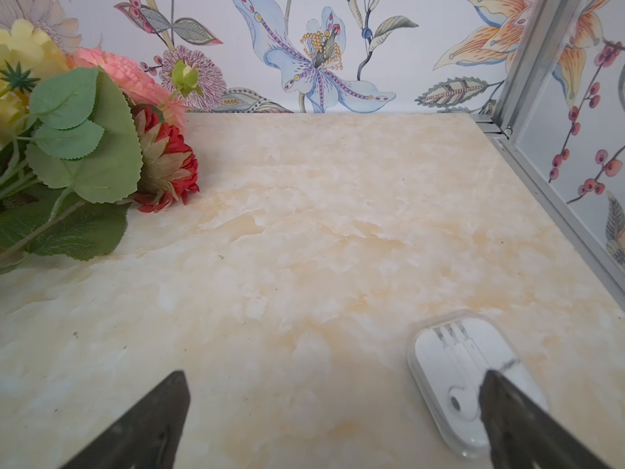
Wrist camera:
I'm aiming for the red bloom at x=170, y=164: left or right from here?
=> left
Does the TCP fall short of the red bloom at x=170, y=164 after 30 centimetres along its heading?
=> no
